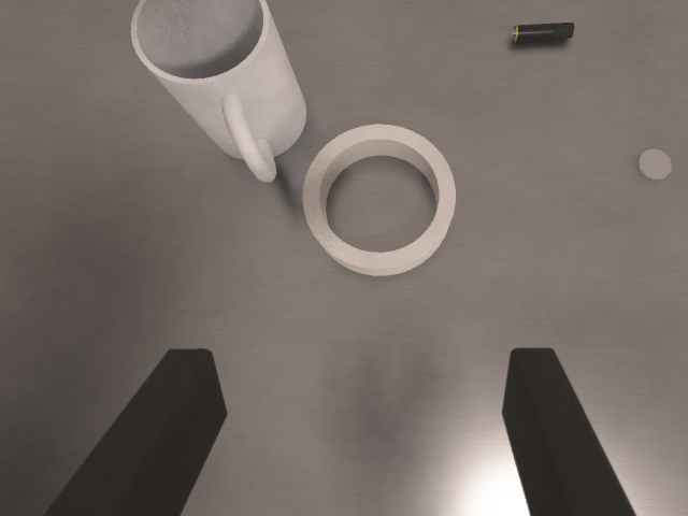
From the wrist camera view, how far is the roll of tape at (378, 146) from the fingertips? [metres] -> The fingertips are 0.207 m from the roll of tape.
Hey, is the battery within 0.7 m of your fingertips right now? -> yes
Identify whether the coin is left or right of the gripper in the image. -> It's right for the coin.
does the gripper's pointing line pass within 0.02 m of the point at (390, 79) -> no
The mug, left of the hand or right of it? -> Left!
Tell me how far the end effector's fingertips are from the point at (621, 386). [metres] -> About 0.222 m straight-line.
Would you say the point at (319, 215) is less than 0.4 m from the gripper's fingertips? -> yes
